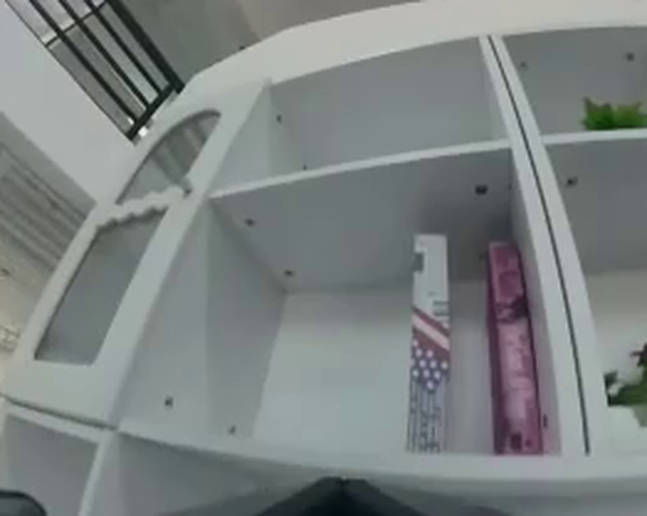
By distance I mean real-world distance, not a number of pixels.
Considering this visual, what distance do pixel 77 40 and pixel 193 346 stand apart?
255.7cm

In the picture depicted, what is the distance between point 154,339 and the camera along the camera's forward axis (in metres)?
0.39

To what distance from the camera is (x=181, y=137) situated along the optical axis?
2.275 ft

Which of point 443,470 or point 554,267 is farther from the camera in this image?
point 554,267

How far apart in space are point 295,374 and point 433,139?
506 mm

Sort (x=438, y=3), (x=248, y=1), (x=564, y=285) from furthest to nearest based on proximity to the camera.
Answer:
(x=248, y=1)
(x=438, y=3)
(x=564, y=285)

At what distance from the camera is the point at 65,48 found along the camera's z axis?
1.90 meters

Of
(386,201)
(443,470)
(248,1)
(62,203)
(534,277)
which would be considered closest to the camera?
(443,470)

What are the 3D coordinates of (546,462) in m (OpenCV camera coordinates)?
(0.135, 0.122, 0.182)

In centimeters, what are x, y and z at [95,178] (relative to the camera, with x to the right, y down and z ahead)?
(-119.1, -43.0, 179.3)

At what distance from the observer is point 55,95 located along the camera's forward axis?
5.276ft

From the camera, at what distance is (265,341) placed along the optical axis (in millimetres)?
589

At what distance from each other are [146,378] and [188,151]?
1.385 ft

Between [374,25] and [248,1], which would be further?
[248,1]

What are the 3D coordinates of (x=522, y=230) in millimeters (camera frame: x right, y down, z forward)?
(196, -30, 340)

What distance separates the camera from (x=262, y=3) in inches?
130.81

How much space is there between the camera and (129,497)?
31.2 cm

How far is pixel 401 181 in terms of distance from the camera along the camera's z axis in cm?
42.2

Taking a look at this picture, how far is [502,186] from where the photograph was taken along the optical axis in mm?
396

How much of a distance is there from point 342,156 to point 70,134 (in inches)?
65.10

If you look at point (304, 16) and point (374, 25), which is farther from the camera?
point (304, 16)

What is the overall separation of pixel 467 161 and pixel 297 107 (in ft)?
1.40

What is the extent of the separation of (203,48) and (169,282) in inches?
147.48
